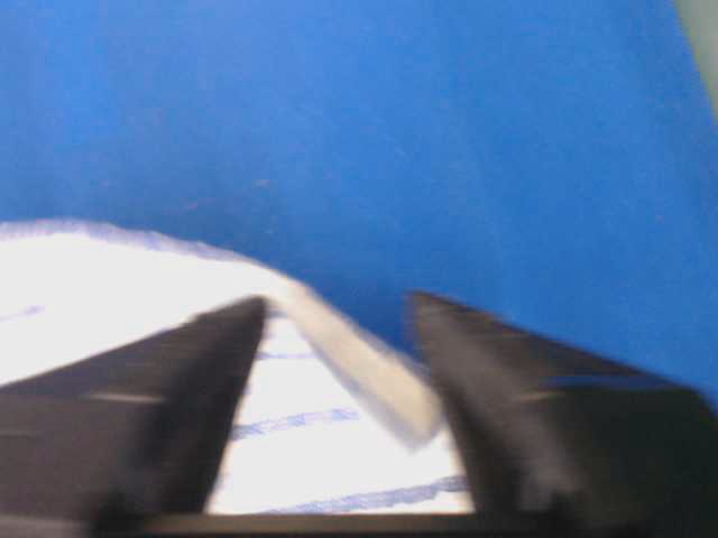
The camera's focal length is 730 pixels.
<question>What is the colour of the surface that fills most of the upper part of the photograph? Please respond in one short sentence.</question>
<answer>The surface is blue.</answer>
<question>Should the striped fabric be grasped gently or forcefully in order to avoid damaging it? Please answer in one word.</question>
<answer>Gently</answer>
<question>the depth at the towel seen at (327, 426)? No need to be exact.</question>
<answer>Approximately 0.23 metres</answer>
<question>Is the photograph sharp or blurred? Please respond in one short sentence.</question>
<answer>The photograph is noticeably blurred.</answer>
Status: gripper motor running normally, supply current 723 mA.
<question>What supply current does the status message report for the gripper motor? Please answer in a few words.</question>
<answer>723 mA</answer>
